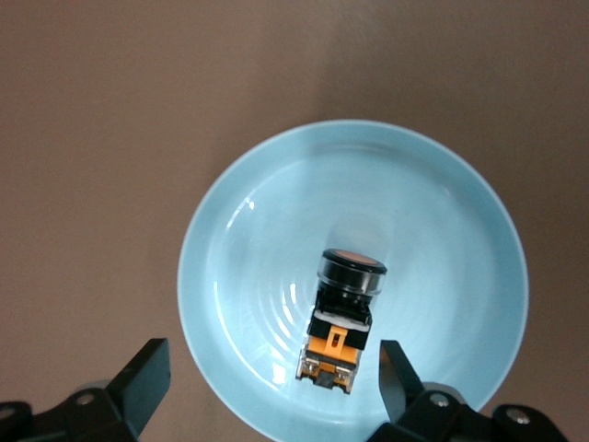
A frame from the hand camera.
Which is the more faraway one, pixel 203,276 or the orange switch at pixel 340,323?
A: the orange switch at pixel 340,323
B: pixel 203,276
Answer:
B
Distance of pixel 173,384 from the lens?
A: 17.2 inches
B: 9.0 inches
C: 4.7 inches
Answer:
B
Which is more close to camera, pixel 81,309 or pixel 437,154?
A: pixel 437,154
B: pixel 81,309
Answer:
A
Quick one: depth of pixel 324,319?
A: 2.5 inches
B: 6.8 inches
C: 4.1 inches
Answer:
B
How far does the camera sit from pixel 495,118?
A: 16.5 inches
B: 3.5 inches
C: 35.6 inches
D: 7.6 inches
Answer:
D
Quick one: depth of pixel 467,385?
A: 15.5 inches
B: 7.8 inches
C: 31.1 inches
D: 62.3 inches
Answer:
B
